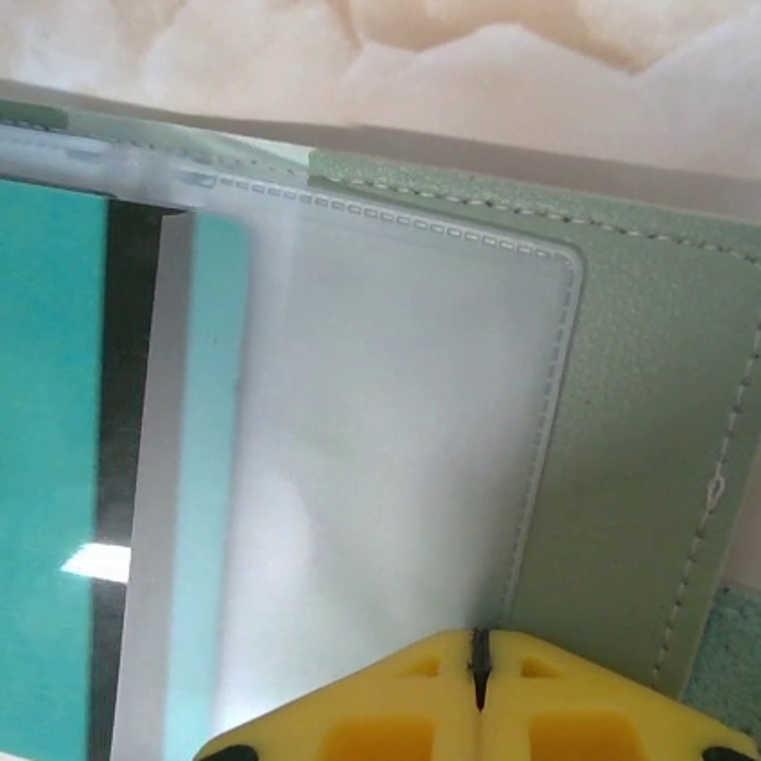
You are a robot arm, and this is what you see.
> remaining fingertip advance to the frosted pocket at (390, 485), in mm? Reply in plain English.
Depth-wise, along the approach, the frosted pocket at (390, 485) lies in front of the fingers by 8 mm.
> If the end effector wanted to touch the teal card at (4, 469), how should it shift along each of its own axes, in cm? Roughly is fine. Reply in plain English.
The fingertips will meet the teal card at (4, 469) after a gripper-frame move of 7 cm to the left, 2 cm up and 2 cm forward.
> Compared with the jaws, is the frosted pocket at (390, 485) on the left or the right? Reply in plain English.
To bring the tool in line with the frosted pocket at (390, 485), nudge it left.
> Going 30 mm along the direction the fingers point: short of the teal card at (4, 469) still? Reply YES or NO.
NO
